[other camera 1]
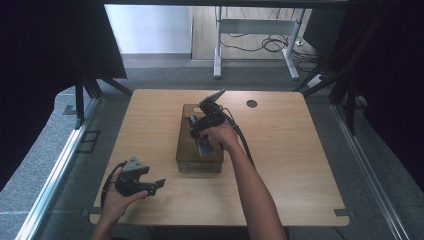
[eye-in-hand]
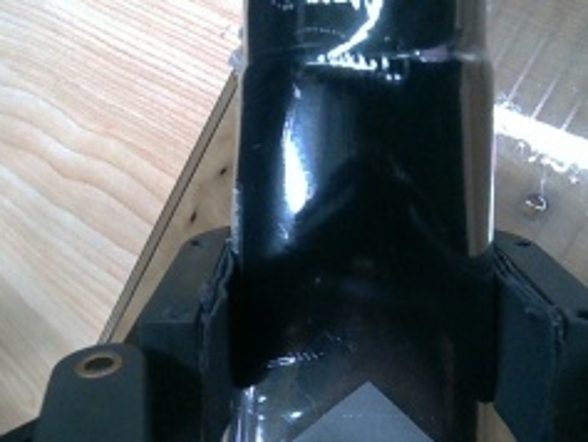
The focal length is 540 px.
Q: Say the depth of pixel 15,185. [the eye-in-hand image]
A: 29.7 cm
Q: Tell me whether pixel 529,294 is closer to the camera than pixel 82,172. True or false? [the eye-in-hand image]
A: true
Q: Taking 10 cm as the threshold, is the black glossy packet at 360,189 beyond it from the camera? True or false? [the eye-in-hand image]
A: false
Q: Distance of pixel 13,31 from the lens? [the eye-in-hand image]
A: 30.6 cm
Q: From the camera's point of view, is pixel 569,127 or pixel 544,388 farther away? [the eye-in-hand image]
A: pixel 569,127
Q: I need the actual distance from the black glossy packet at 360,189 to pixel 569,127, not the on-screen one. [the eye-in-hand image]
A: 12.7 cm
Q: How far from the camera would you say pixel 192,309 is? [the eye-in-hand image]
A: 7.3 cm
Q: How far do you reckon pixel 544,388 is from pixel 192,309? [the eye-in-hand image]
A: 4.9 cm
